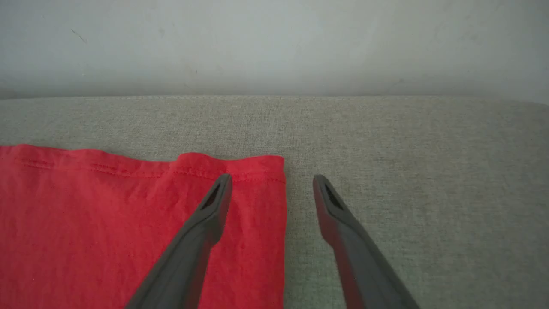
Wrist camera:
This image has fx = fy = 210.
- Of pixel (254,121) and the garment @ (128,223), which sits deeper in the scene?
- Pixel (254,121)
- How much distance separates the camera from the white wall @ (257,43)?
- Around 226 mm
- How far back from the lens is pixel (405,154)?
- Around 162 mm
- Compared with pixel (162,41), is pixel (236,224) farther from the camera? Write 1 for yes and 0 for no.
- 0
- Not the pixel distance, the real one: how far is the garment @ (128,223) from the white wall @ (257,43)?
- Around 203 mm
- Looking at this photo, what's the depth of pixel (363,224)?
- Around 139 mm
